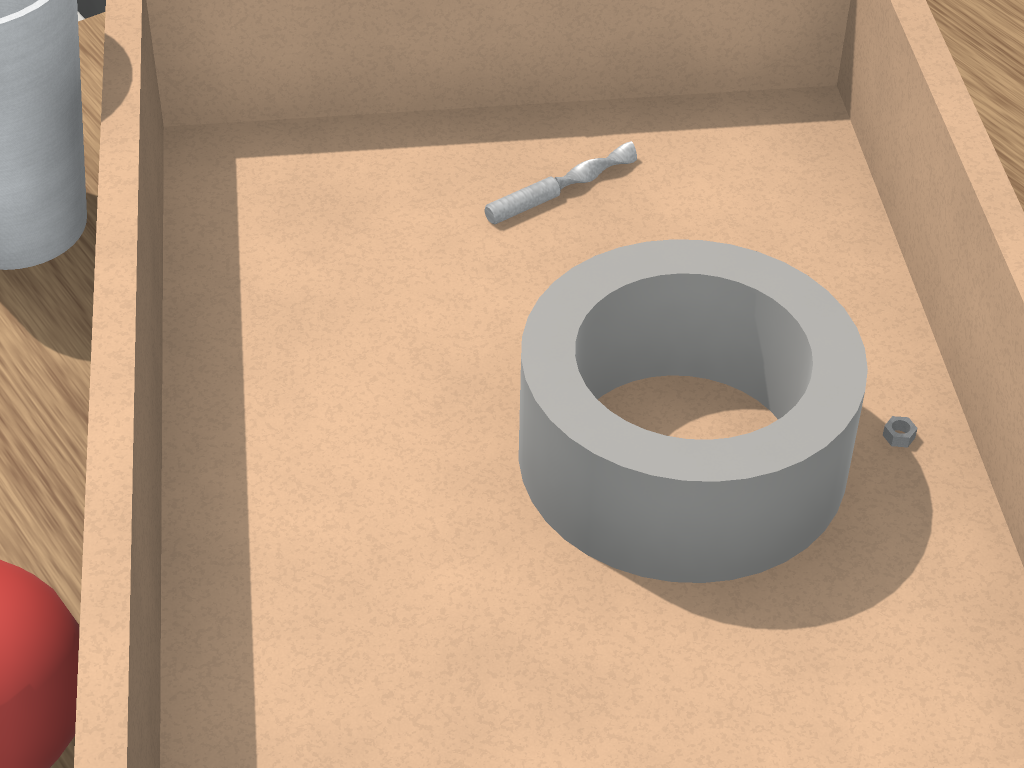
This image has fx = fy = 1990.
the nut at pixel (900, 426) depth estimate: 677 mm
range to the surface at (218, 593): 625 mm
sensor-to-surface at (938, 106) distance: 689 mm
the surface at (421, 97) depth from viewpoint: 796 mm
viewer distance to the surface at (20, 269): 735 mm
